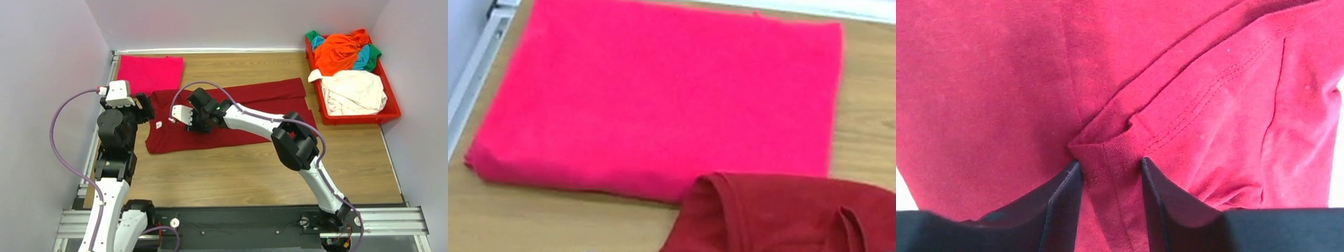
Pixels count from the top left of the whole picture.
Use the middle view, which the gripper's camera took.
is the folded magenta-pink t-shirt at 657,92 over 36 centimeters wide no
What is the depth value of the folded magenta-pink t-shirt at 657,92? 49.7 centimeters
